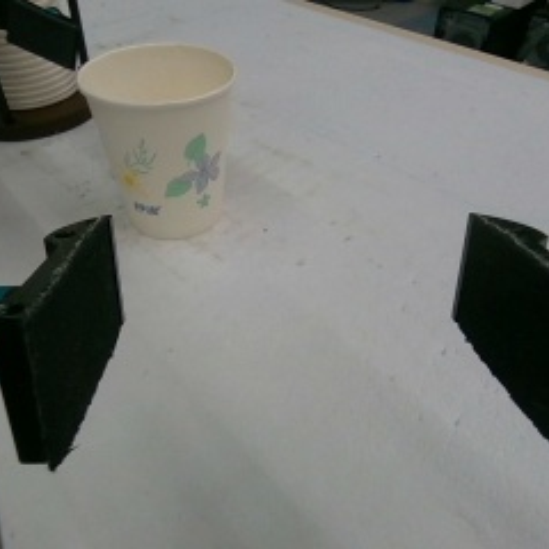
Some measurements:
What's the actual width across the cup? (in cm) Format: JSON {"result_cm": 5.8}
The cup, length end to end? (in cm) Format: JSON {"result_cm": 9.8}
